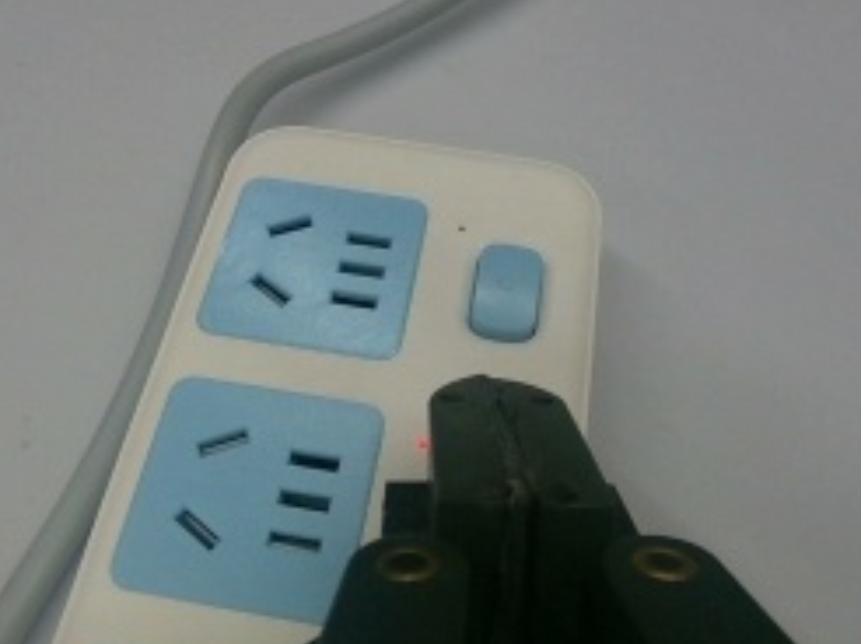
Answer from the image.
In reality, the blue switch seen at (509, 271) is 11 millimeters wide.
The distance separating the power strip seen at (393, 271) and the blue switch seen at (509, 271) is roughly 19 millimeters.
